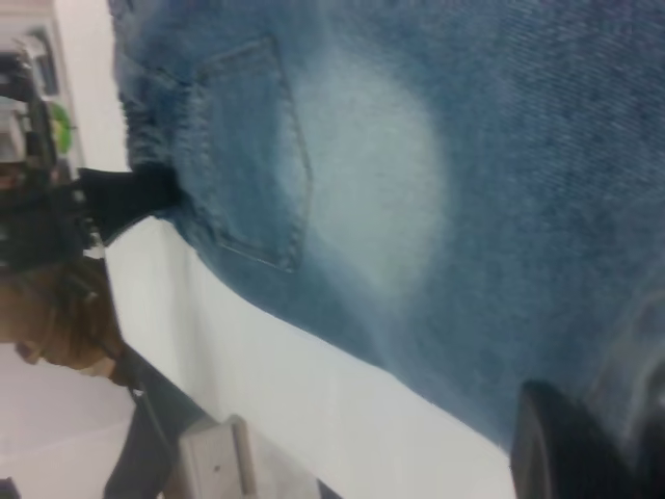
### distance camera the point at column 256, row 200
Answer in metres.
0.336 metres

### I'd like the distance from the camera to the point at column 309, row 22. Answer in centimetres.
24.9 centimetres

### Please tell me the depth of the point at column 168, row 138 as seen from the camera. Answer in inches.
16.1 inches

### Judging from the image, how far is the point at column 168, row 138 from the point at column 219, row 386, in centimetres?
19.3 centimetres

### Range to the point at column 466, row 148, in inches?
7.8 inches

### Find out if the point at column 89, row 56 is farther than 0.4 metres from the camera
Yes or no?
Yes

